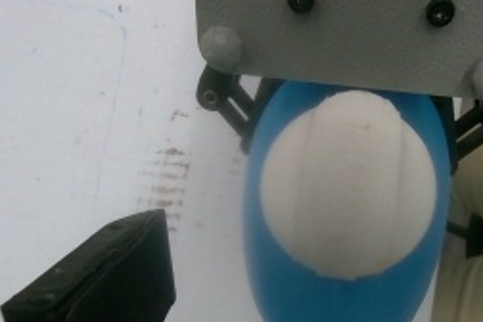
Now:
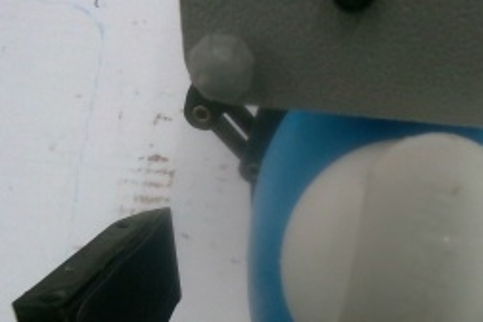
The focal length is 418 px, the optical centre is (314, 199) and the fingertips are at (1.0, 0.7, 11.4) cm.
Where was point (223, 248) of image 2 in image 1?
[233, 236]
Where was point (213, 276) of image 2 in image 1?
[224, 264]
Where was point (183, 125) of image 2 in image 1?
[197, 121]
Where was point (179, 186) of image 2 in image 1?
[193, 178]
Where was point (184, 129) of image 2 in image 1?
[199, 125]
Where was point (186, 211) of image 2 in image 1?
[200, 202]
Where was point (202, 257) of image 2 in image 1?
[215, 246]
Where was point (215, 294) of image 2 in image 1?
[226, 281]
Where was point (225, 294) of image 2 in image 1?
[235, 281]
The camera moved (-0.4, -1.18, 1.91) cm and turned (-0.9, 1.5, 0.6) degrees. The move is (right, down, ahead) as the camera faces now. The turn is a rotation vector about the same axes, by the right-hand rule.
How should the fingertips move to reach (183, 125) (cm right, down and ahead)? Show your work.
Same point in image 1: (197, 121)
Lens distortion: small
With the camera's turn undone = (197, 121) rotated by (0.9, -1.5, -0.6) degrees = (184, 115)
Parallax in y = 115 - 125 = -10 px
Pixels from centre = 115 - 199 = -84 px
Depth = (focal length * move down - pixels from centre * move ahead) / parallax = (418 * (-1.18) - (-84) * 1.91) / (-10) = (-493.24 - (-160.44)) / (-10) = -332.8 / (-10) = 33.3 cm
Right of the camera = (x - centre x) * depth / focal length = (183 - 314) * 33.3 / 418 = -10.4 cm
Down from the camera = (y - centre y) * depth / focal length = (125 - 199) * 33.3 / 418 = -5.9 cm
From the fingertips = (right, down, depth) - fingertips = (-10.4, -5.9, 33.3) - (1.0, 0.7, 11.4) = (-11.4, -6.6, 21.9) cm
Would the fingertips close on that exact spot? no
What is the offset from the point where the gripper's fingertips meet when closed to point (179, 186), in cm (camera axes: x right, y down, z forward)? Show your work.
Same point in image 1: (193, 178)
Lens distortion: small
With the camera's turn undone = (193, 178) rotated by (0.9, -1.5, -0.6) degrees = (181, 173)
Parallax in y = 173 - 186 = -13 px
Pixels from centre = 173 - 199 = -26 px
Depth = (focal length * move down - pixels from centre * move ahead) / parallax = (418 * (-1.18) - (-26) * 1.91) / (-13) = (-493.24 - (-49.66)) / (-13) = -443.58 / (-13) = 34.1 cm
Right of the camera = (x - centre x) * depth / focal length = (179 - 314) * 34.1 / 418 = -11.0 cm
Down from the camera = (y - centre y) * depth / focal length = (186 - 199) * 34.1 / 418 = -1.1 cm
From the fingertips = (right, down, depth) - fingertips = (-11.0, -1.1, 34.1) - (1.0, 0.7, 11.4) = (-12.0, -1.8, 22.7) cm
Would the fingertips close on that exact spot? no
